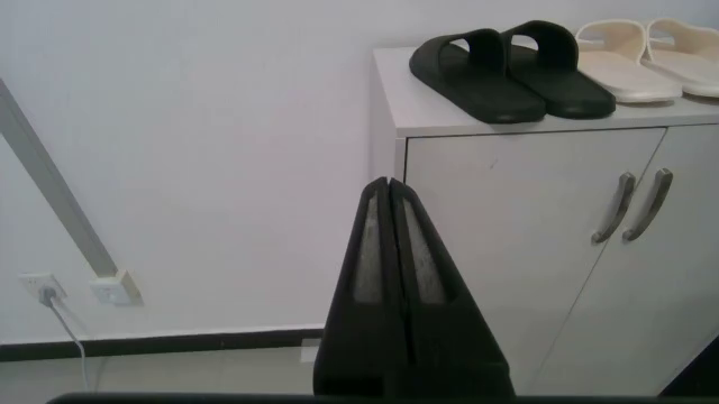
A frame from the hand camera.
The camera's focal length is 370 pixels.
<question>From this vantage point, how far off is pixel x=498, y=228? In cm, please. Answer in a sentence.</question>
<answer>The distance between the lens and pixel x=498, y=228 is 39.9 centimeters.</answer>
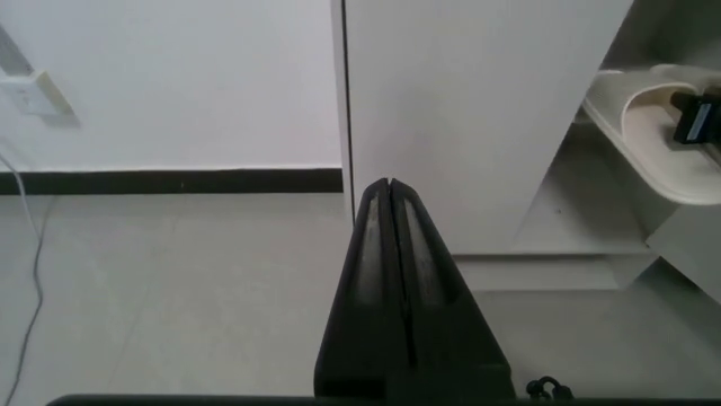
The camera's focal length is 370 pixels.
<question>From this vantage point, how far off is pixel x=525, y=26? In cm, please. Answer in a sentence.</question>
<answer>The distance between the lens and pixel x=525, y=26 is 32.0 centimeters.</answer>
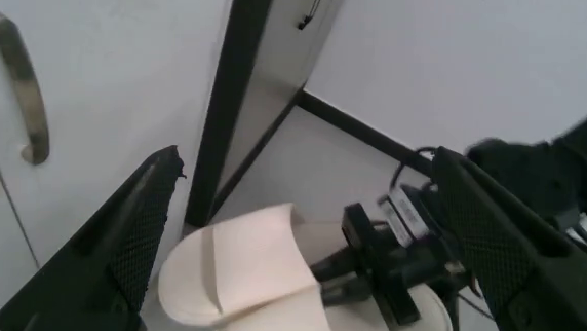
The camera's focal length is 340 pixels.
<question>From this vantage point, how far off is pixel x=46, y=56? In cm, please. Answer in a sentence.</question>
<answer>The distance between the lens and pixel x=46, y=56 is 18.4 centimeters.</answer>
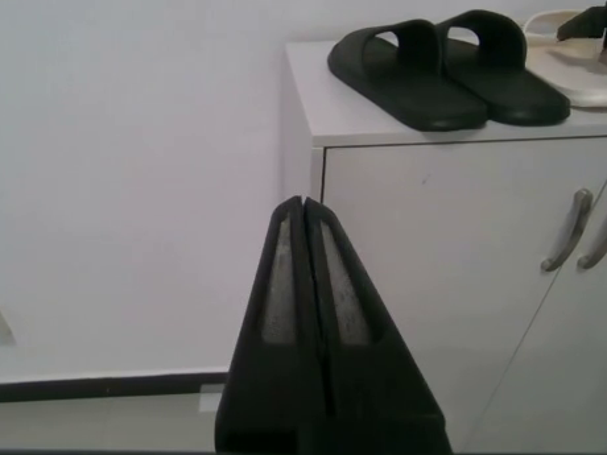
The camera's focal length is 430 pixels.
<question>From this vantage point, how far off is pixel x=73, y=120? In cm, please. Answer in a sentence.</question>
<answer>The distance between the lens and pixel x=73, y=120 is 57.0 centimeters.</answer>
